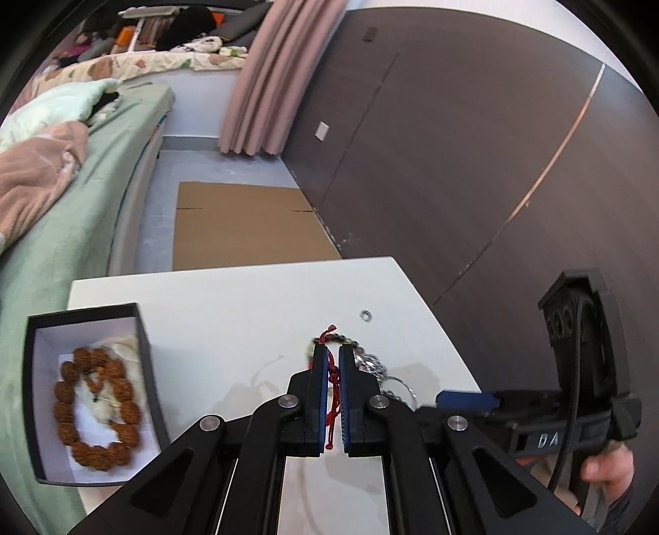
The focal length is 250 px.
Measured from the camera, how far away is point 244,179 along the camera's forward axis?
1.231 m

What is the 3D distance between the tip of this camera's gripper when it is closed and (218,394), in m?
0.112

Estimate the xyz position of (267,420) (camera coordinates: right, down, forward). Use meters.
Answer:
(-0.019, 0.041, 0.068)

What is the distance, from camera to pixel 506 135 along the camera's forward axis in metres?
0.458

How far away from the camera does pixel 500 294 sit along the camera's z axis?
54.4cm

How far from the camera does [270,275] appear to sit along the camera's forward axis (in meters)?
0.277

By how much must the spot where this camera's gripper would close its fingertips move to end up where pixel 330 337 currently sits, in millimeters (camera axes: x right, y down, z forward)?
(-1, 16, 120)

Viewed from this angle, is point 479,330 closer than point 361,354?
No

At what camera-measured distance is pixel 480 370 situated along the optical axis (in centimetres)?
59.2

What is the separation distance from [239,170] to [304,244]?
26.56 inches

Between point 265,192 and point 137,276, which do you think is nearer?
point 137,276

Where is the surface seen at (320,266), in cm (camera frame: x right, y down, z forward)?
(-1.4, -2.5, 31.9)

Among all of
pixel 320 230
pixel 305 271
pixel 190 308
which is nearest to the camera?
pixel 190 308

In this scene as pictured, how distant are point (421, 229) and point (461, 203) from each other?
0.530 ft

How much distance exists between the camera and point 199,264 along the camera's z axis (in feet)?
2.554

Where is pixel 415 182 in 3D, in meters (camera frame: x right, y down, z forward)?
(0.272, -0.336, 0.738)

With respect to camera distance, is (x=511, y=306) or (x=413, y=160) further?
(x=413, y=160)

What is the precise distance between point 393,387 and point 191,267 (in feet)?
2.488

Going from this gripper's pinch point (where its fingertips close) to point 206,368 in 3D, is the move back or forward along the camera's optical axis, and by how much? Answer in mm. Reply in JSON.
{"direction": "forward", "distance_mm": 53}

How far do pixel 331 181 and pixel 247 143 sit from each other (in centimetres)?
65.6

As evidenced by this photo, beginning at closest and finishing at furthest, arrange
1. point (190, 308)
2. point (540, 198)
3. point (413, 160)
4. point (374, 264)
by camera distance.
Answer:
1. point (190, 308)
2. point (374, 264)
3. point (540, 198)
4. point (413, 160)

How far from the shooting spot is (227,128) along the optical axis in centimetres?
115.2

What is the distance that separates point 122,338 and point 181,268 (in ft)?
2.273

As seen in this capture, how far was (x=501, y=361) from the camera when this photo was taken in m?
0.539

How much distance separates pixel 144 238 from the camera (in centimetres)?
73.6

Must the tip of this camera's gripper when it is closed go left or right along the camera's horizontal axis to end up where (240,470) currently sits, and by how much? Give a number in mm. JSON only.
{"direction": "left", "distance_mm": 22}

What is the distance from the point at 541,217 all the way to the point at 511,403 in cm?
50.8
